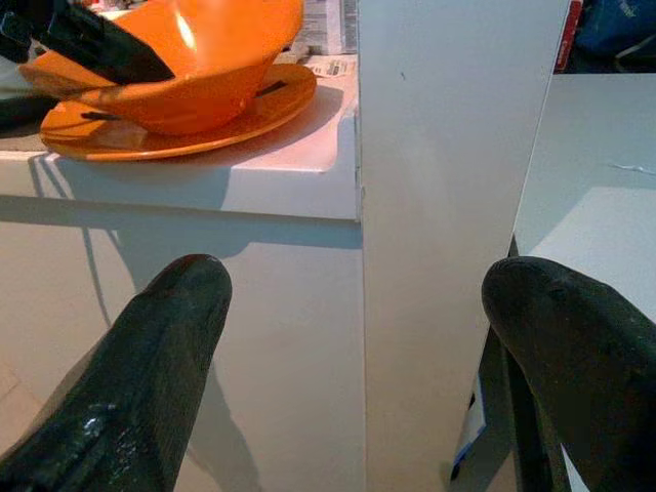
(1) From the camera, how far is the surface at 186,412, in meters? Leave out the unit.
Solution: 0.073
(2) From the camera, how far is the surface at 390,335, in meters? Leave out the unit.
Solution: 0.313
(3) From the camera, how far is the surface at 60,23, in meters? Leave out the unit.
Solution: 0.214
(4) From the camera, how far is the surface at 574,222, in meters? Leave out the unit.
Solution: 0.309
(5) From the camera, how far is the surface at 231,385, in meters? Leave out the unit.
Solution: 0.421
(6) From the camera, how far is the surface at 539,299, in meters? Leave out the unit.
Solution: 0.082
